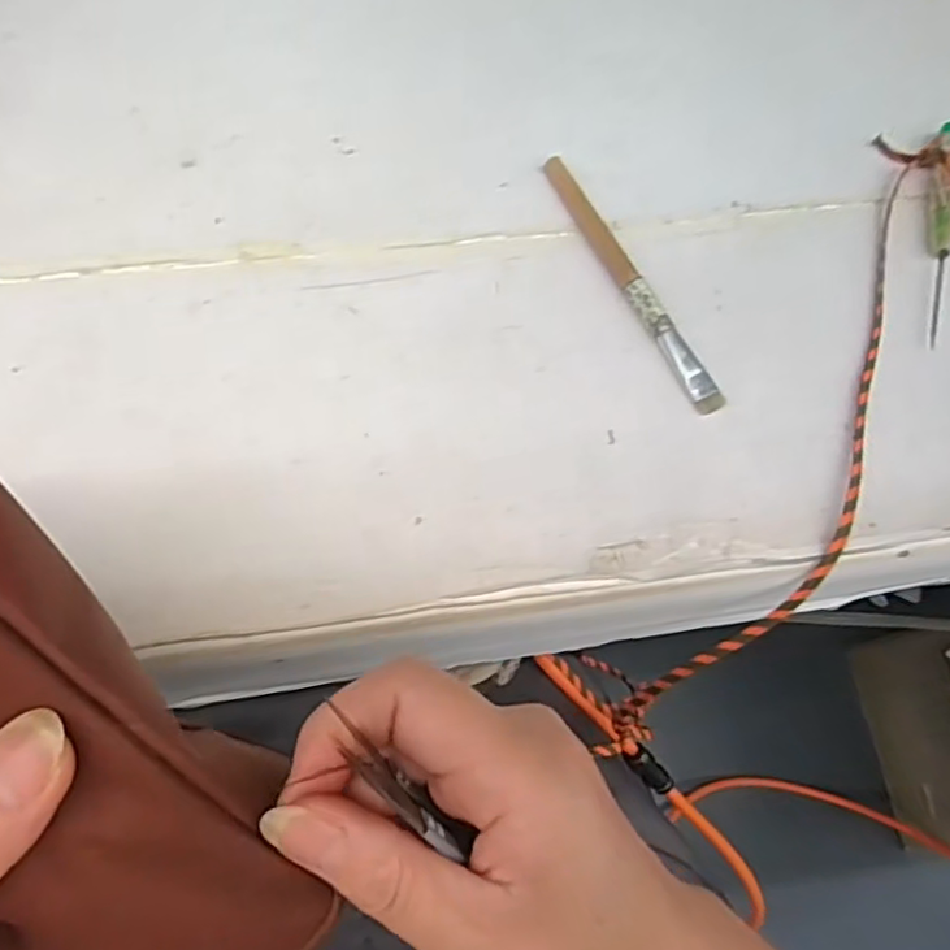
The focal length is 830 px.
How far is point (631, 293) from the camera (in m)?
0.338
